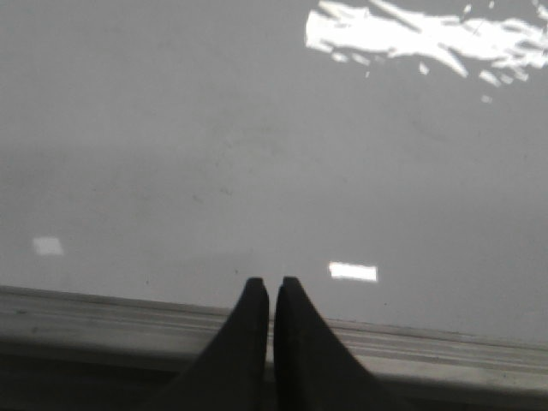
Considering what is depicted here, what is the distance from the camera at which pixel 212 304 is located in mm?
173

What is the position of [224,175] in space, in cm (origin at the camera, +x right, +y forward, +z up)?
(-2.1, 17.7, 0.5)

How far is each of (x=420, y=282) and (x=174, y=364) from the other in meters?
0.106

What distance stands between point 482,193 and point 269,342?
12.4cm

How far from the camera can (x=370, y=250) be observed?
174 mm

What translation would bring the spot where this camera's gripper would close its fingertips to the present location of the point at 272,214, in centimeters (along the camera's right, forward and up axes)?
(0.0, 5.9, 2.2)

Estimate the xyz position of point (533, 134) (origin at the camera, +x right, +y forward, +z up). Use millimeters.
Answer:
(108, 178, 22)

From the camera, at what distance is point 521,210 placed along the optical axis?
17.5cm

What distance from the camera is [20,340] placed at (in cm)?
17.2

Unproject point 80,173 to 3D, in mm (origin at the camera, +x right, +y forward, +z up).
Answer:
(-81, 177, 6)

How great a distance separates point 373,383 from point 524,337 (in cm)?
13.6

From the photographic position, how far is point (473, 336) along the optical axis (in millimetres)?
172

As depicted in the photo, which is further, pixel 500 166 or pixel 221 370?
pixel 500 166

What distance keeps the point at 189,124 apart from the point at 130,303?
7.7cm

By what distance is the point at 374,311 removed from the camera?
0.172 metres

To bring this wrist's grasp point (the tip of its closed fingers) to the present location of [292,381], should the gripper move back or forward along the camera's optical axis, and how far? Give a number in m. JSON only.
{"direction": "back", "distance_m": 0.043}

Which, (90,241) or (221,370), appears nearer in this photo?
(221,370)

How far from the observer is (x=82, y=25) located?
0.596 ft

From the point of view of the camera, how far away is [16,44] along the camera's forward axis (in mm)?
180

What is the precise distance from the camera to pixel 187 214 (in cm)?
17.6

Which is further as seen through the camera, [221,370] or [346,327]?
[346,327]

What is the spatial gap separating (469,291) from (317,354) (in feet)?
0.391

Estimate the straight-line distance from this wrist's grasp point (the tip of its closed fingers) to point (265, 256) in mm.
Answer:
58

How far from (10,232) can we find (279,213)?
110 mm

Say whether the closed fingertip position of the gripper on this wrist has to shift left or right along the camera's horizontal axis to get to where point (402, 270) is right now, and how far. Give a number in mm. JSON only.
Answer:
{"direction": "right", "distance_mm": 53}
